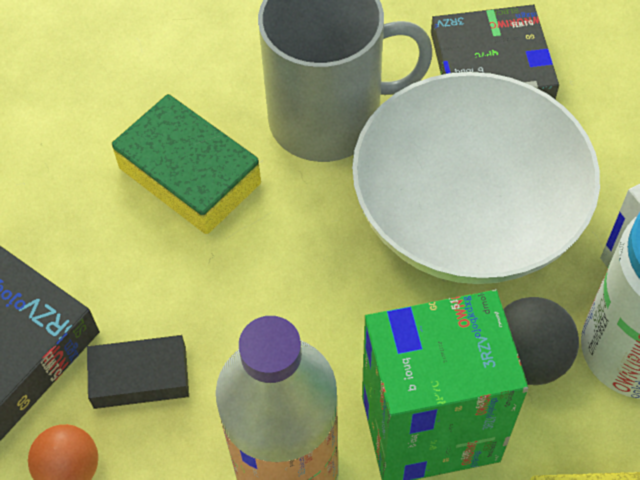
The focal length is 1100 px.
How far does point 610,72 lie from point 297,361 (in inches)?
17.43

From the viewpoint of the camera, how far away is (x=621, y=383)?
0.700 m

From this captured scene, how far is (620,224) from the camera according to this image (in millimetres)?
721

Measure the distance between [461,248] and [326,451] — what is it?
0.222m

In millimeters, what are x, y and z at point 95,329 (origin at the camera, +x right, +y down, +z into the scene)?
(-151, 60, 740)

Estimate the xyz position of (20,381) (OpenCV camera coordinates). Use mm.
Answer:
(-189, 89, 693)

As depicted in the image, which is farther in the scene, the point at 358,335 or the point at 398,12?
the point at 398,12

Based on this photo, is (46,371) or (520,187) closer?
(46,371)

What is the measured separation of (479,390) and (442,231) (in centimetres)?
20.7

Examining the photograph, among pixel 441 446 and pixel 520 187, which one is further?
pixel 520 187

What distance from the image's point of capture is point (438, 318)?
2.007ft

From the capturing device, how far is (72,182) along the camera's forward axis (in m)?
0.810

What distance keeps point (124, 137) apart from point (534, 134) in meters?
0.295

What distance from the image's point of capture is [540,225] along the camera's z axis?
77.1 cm

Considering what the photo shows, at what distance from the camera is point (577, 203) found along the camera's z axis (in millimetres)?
755

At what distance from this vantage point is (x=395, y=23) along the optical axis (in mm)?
754

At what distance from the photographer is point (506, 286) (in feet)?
2.492
